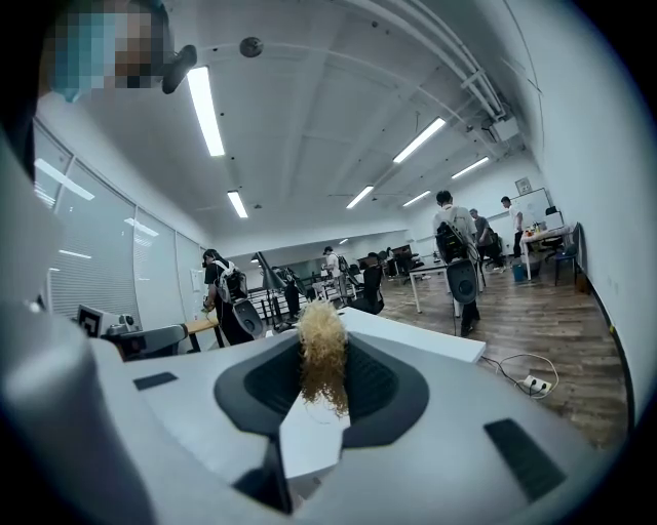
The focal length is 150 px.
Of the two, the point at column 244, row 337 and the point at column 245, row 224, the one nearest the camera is the point at column 244, row 337.
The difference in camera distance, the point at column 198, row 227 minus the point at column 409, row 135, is 0.7 meters.
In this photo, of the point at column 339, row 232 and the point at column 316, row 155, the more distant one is the point at column 339, row 232.
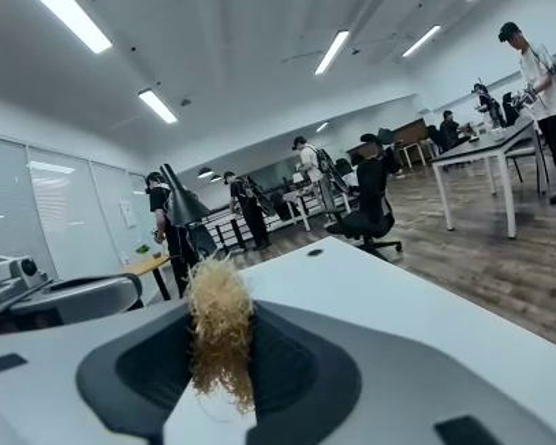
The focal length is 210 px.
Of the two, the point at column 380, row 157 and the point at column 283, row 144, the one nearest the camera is the point at column 380, row 157.
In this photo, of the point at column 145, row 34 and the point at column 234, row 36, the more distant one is the point at column 234, row 36.
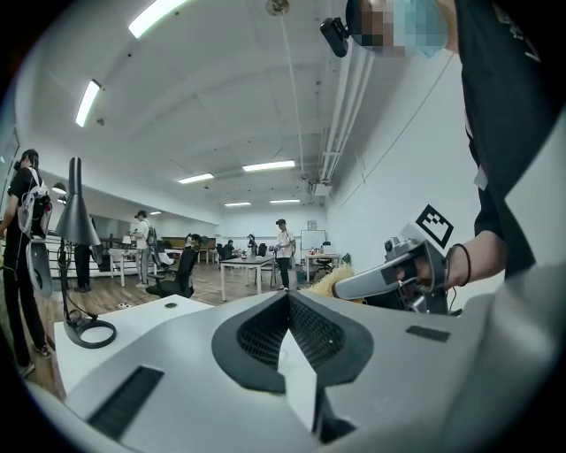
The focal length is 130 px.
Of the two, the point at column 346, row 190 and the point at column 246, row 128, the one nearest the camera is the point at column 246, row 128.
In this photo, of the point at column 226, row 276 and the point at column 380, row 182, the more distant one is the point at column 226, row 276.
